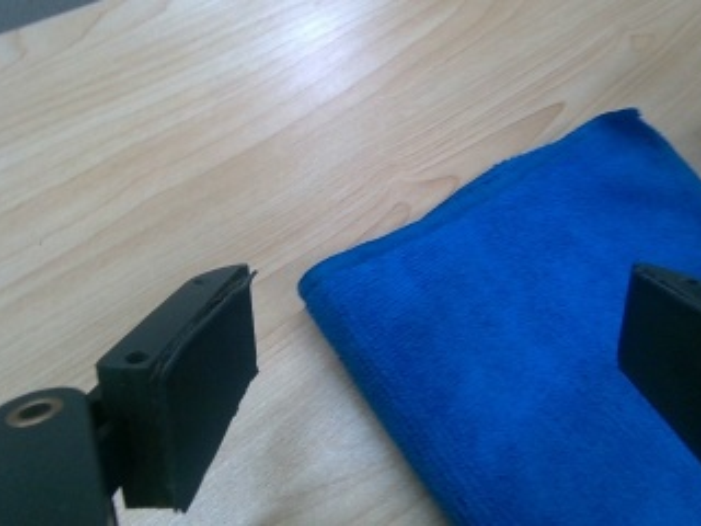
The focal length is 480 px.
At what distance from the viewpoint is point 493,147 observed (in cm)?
20.0

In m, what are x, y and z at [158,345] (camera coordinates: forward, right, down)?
(0.069, -0.027, 0.012)

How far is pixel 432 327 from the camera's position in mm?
150

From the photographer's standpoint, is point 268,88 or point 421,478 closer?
point 421,478

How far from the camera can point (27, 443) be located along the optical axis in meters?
0.059

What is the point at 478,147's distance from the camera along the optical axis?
0.200m

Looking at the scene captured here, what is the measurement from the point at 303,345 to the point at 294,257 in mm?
33

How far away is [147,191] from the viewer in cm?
18.5

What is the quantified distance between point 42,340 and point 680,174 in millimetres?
243

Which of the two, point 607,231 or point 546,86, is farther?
point 546,86

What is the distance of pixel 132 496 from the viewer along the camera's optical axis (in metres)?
0.070

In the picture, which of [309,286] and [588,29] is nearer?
[309,286]

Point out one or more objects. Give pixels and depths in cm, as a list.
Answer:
- cloth (535,362): 14.8 cm

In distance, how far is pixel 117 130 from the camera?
201mm

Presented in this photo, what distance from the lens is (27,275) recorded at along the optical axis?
16.8cm

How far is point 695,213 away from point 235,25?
0.223m

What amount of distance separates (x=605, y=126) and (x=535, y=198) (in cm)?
5.4

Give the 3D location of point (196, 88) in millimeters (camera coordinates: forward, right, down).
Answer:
(214, -67, -77)
